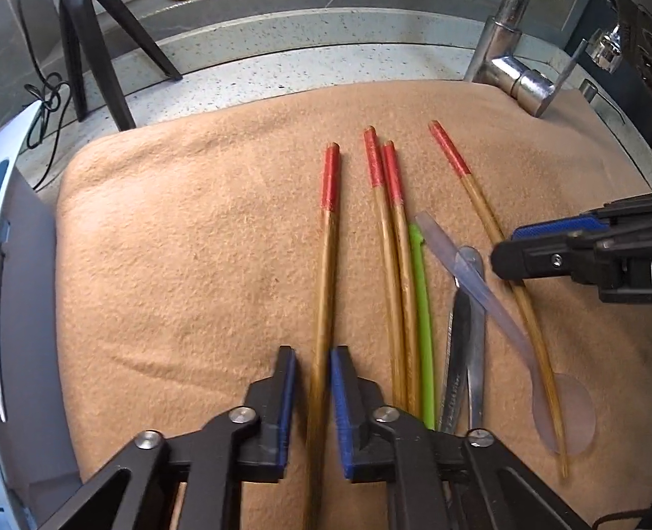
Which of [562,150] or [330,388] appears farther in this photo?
[562,150]

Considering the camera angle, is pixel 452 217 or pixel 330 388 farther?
pixel 452 217

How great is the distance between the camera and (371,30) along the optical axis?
11.07 inches

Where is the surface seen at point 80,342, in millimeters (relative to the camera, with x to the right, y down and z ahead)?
(-115, 35, 108)

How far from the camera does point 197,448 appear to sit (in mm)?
61

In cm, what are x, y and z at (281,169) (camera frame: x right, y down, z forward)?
(-2.2, -4.9, 15.3)

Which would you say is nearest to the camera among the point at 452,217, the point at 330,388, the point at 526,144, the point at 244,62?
the point at 330,388

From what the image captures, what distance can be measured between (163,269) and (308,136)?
0.343 ft

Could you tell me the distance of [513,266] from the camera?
4.74 inches

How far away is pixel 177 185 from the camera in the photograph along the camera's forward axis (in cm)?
14.5

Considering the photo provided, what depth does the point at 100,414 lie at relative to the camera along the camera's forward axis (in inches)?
3.82

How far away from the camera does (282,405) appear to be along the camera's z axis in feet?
0.27

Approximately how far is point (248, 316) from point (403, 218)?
0.08m

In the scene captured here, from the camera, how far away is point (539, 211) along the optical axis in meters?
0.16

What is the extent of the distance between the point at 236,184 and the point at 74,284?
0.10 metres

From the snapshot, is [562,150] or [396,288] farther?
[562,150]

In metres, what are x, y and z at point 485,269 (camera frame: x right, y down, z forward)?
(0.078, 0.002, 0.138)

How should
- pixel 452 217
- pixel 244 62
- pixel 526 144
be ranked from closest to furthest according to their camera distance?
pixel 452 217 → pixel 526 144 → pixel 244 62

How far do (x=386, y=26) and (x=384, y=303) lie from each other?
0.34 metres

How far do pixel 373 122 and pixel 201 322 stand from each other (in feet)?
0.48

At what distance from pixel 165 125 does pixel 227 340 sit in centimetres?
13.8

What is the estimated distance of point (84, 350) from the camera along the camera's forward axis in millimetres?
107

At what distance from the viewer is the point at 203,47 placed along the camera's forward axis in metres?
0.24
